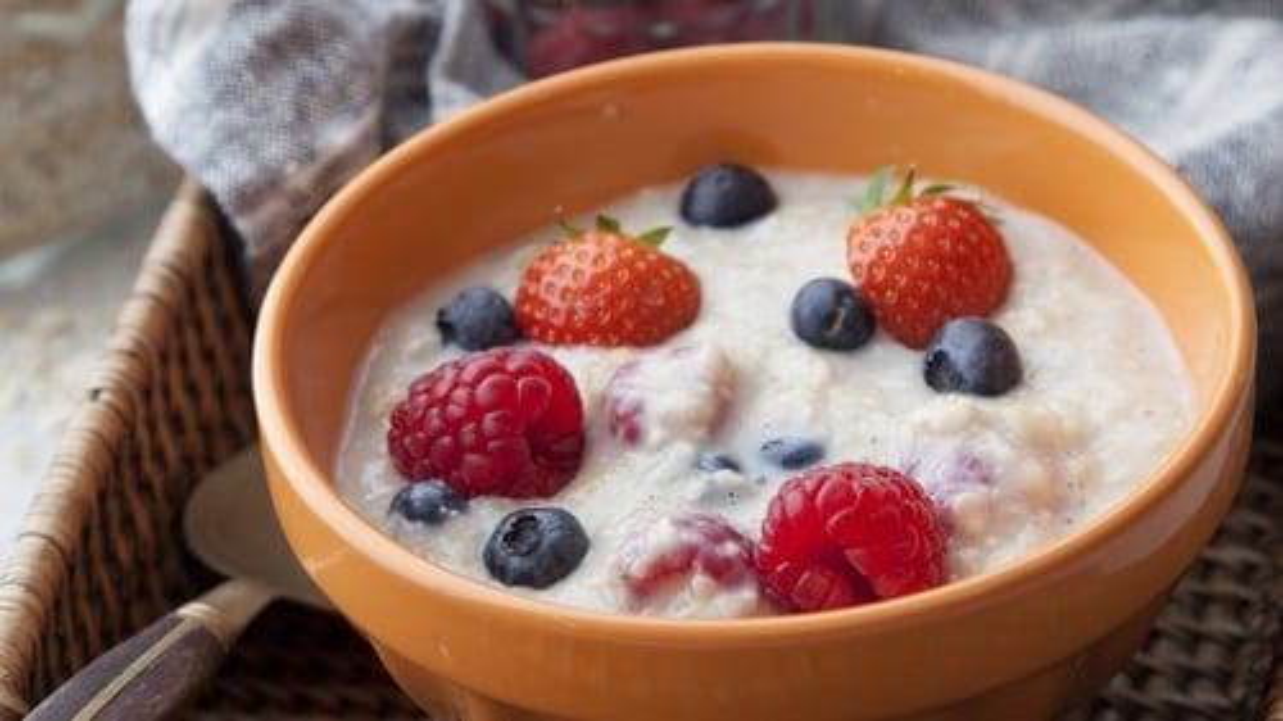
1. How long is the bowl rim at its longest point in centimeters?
The span of the bowl rim along its longest direction is 13.6 centimeters.
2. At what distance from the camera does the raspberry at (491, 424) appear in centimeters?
The distance from the camera to the raspberry at (491, 424) comes out to 45.9 centimeters.
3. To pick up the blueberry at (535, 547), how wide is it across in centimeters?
A gripper closing on the blueberry at (535, 547) needs an opening of about 1.4 centimeters.
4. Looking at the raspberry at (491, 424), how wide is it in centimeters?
To grasp the raspberry at (491, 424), the gripper must open about 2.0 centimeters.
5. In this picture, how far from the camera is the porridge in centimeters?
The camera is separated from the porridge by 47.0 centimeters.
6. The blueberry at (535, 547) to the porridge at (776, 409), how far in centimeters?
The distance of the blueberry at (535, 547) from the porridge at (776, 409) is about 4.6 centimeters.
